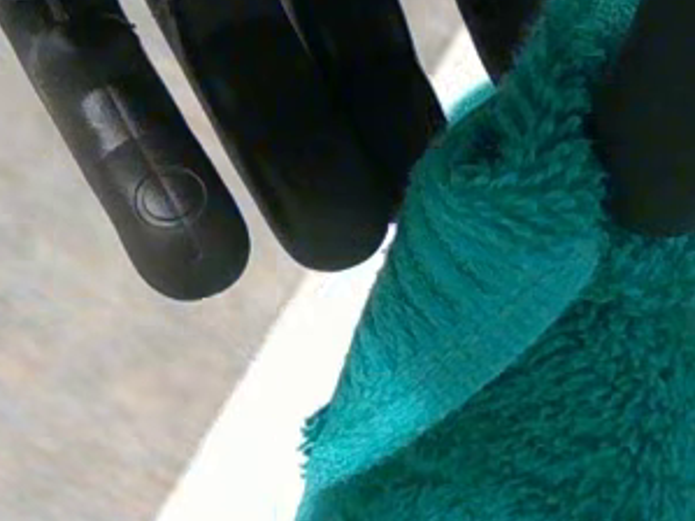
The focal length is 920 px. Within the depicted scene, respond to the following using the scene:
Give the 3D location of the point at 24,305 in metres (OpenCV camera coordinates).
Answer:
(-0.214, 0.031, 0.629)

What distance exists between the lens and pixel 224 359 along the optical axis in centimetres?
67.0

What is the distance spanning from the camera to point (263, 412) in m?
0.59

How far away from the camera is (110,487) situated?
656 millimetres

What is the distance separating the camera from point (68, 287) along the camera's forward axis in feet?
2.09

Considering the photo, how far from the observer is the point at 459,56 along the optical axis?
66.4 centimetres

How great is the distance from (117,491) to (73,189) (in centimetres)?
21.4

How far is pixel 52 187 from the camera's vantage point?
0.63 metres

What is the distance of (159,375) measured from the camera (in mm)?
658

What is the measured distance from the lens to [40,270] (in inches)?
24.80

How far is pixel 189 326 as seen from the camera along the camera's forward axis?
0.66m

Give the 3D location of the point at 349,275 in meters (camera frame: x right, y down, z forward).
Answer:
(0.002, 0.010, 0.587)

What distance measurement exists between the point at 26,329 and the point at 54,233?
0.07m

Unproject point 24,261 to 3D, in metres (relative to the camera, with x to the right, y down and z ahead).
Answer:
(-0.213, 0.001, 0.627)
